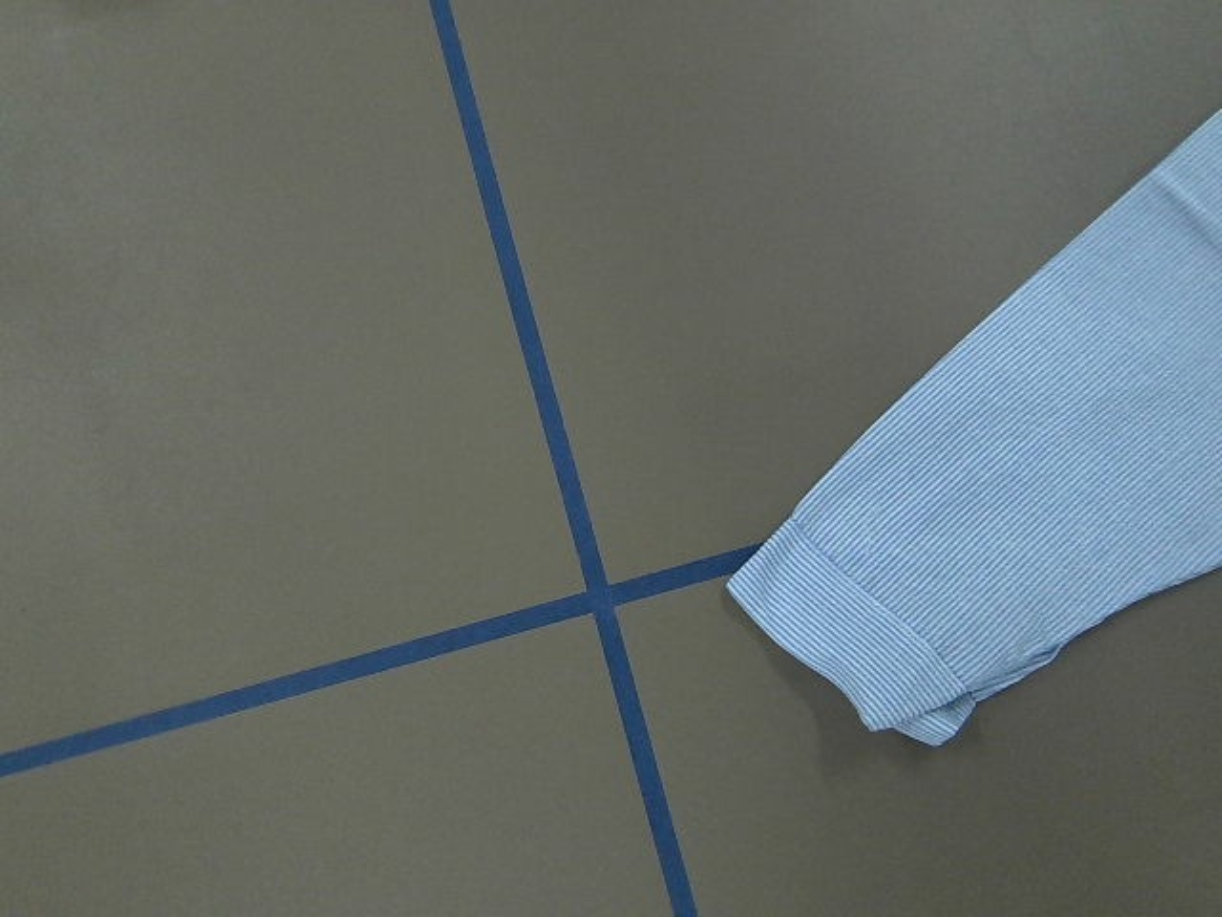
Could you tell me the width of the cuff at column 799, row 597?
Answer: 4.1 cm
